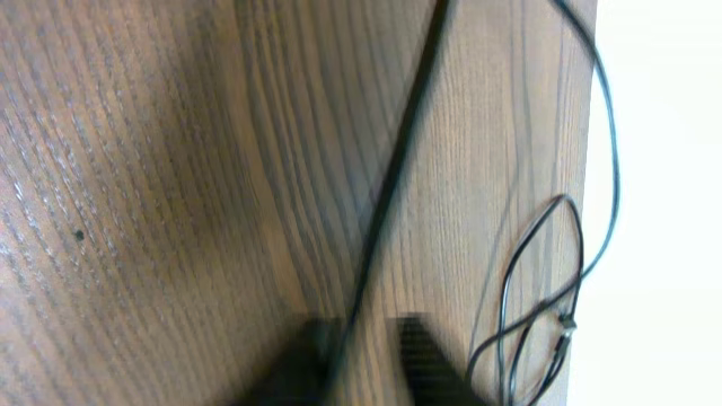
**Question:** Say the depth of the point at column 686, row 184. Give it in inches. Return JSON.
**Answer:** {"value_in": 12.8}

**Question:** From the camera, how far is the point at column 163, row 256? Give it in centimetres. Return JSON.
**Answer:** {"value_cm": 12.3}

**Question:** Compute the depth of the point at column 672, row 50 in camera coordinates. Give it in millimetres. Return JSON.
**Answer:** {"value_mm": 302}

